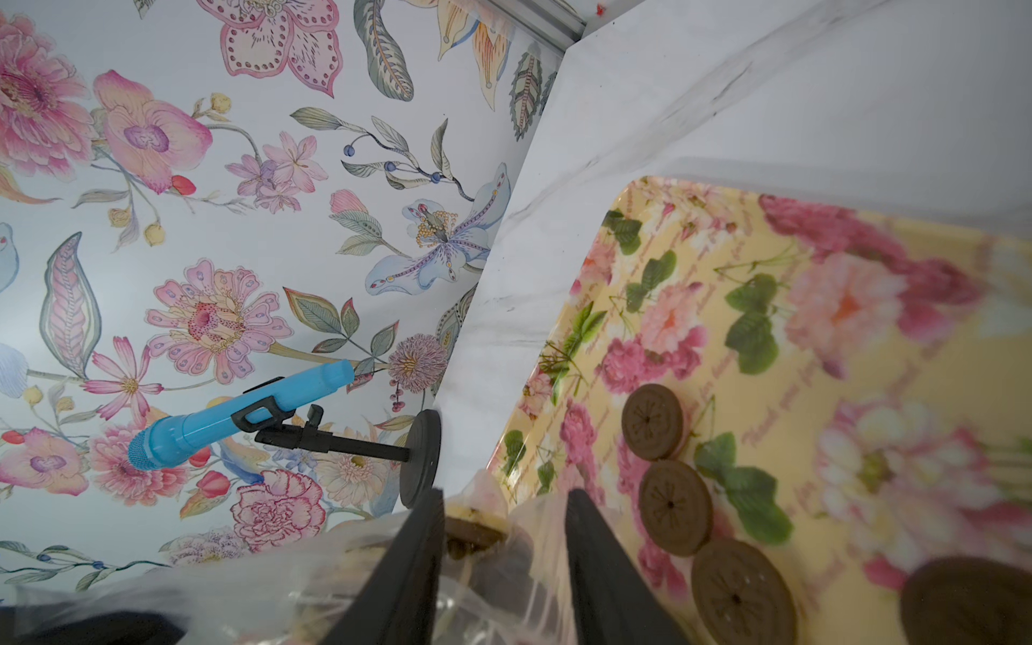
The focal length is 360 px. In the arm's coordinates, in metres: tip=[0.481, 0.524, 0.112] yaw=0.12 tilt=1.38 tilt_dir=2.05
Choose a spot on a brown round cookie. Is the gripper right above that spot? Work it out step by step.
Brown round cookie: pixel (739, 589)
Going straight down, the gripper lands at: (698, 544)
Offset right in the image ~ 0.010 m
Offset up in the image ~ -0.012 m
Image right, in the arm's axes = (cos(yaw), sin(yaw)) = (cos(0.12), sin(0.12)) = (0.993, 0.120)
Image up, in the arm's axes = (-sin(yaw), cos(yaw)) = (-0.120, 0.993)
Move = offset right * image right + offset up * image up = 0.010 * (0.993, 0.120) + (-0.012) * (-0.120, 0.993) = (0.011, -0.011) m
New position = tip + move = (0.481, 0.524) + (0.011, -0.011) = (0.492, 0.513) m
Distance to move = sqrt(0.011**2 + (-0.011)**2) = 0.016 m
Lined up (within 0.02 m)? 0.016 < 0.02, so yes
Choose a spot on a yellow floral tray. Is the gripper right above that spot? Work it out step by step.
Yellow floral tray: pixel (833, 332)
Going straight down, the gripper lands at: (698, 544)
Offset right in the image ~ 0.063 m
Offset up in the image ~ 0.045 m
Image right, in the arm's axes = (cos(yaw), sin(yaw)) = (cos(0.12), sin(0.12)) = (0.993, 0.120)
Image up, in the arm's axes = (-sin(yaw), cos(yaw)) = (-0.120, 0.993)
Move = offset right * image right + offset up * image up = 0.063 * (0.993, 0.120) + 0.045 * (-0.120, 0.993) = (0.057, 0.052) m
New position = tip + move = (0.481, 0.524) + (0.057, 0.052) = (0.538, 0.576) m
Distance to move = sqrt(0.057**2 + 0.052**2) = 0.077 m
Lined up (within 0.02 m)? 0.077 >= 0.02, so no
